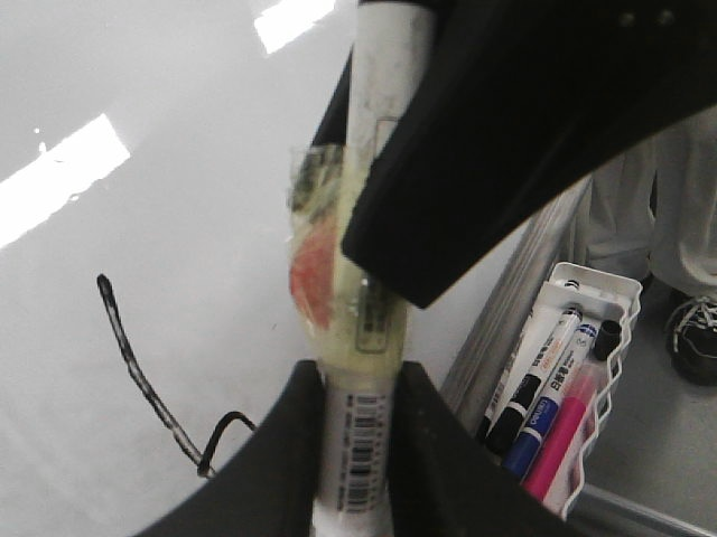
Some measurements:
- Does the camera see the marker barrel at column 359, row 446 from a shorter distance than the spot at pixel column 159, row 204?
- Yes.
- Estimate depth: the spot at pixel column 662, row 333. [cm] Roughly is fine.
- 125 centimeters.
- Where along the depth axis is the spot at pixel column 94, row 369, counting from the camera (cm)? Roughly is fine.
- 17 centimeters.
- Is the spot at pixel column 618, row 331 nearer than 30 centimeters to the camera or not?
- No.
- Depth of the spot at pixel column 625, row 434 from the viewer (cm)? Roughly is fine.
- 119 centimeters.
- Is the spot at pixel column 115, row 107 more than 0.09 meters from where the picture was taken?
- Yes.
